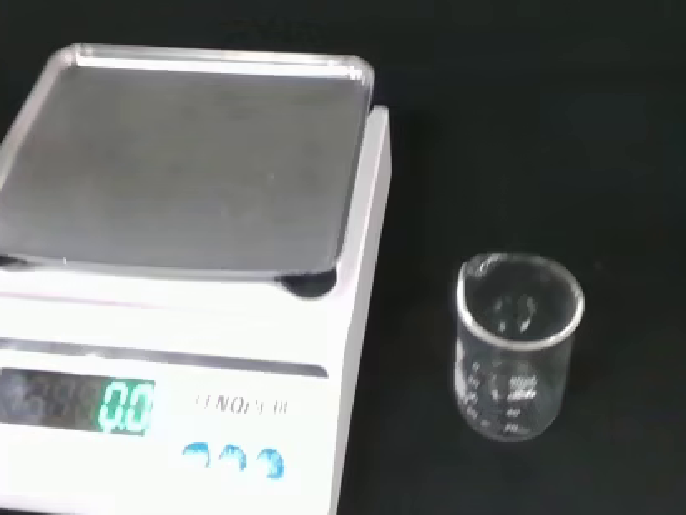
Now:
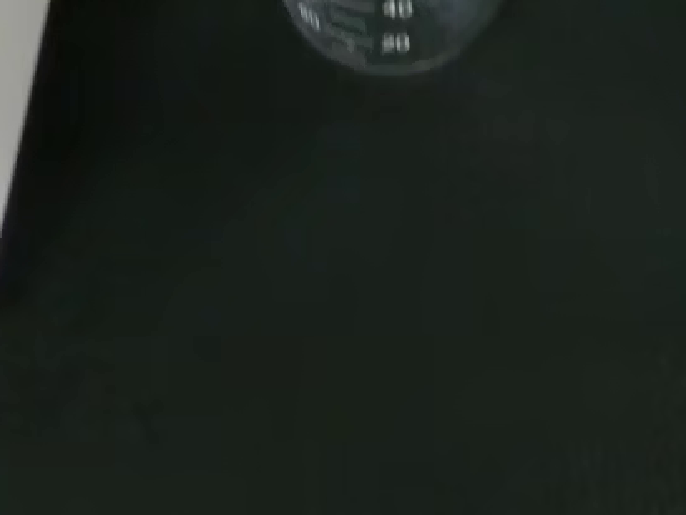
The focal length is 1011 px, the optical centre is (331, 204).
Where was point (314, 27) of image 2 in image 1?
[473, 417]
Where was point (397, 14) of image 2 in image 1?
[512, 415]
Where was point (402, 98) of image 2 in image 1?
[513, 452]
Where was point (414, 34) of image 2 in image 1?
[520, 423]
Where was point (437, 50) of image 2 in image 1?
[529, 431]
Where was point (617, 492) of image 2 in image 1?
out of view
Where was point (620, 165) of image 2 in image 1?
[615, 490]
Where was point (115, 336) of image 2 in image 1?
out of view
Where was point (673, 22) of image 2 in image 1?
[640, 425]
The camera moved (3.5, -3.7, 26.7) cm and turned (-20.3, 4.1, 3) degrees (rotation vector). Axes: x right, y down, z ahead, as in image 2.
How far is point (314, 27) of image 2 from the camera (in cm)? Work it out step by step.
Same point in image 1: (473, 417)
Lens distortion: small
With the camera's turn undone = (473, 417) rotated by (20.3, -4.1, -3) degrees = (399, 49)
Shift in x = 399 − 314 = 85 px
Pixels from centre = 399 − 331 = 68 px
Depth = (focal length × move right − pixels from centre × move ahead) / shift = (1011 × 3.5 − 68 × 26.7) / 85 = (3538.5 − 1815.6) / 85 = 1722.9 / 85 = 20.3 cm
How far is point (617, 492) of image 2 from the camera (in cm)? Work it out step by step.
Same point in image 1: out of view, so can't triangulate
Depth by eye ≈ 17.9 cm
